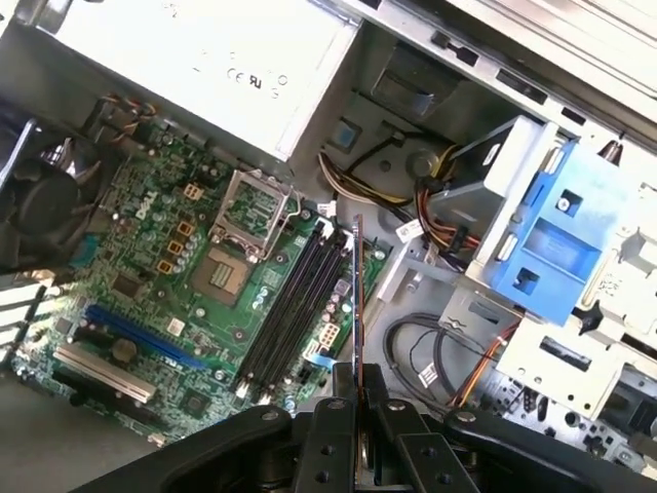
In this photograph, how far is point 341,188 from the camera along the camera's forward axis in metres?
0.342

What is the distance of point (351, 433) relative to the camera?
99 millimetres

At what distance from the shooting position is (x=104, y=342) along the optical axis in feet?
1.121

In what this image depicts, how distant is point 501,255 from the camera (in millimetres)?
201

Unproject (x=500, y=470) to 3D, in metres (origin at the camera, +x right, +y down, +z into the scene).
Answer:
(0.042, 0.053, 0.097)

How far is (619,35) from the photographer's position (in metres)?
0.188

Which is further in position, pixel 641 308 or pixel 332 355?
pixel 332 355

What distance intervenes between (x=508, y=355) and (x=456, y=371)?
0.532 feet

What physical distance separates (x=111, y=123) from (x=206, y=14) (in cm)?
13.3

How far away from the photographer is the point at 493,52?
191mm

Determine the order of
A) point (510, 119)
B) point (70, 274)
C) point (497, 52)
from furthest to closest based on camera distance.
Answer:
point (70, 274) → point (510, 119) → point (497, 52)

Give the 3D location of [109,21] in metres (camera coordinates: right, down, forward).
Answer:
(-0.108, -0.112, 0.196)

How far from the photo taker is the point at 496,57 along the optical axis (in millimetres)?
192

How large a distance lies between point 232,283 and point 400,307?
150 millimetres

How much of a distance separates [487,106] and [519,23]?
1.73 inches

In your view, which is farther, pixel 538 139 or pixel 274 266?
pixel 274 266

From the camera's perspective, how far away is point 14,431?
297mm
